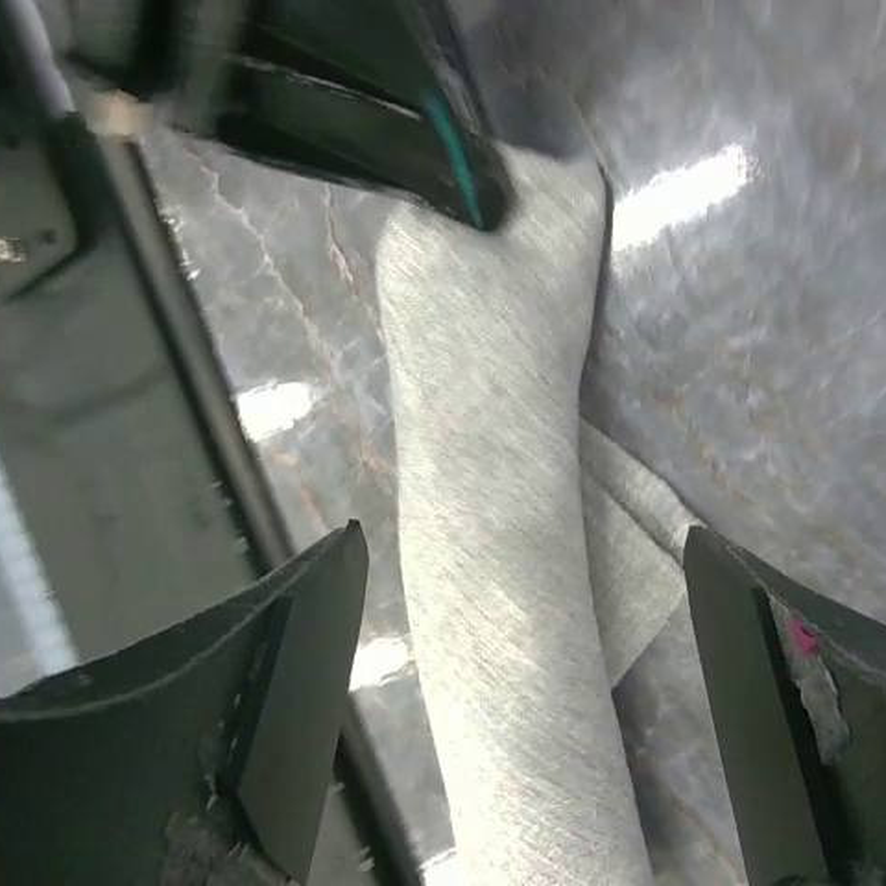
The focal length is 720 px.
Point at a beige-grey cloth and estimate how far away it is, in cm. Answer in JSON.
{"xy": [526, 626], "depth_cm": 20.6}
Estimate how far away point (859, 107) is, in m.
0.194
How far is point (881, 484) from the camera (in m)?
0.204
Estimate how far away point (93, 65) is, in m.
0.140
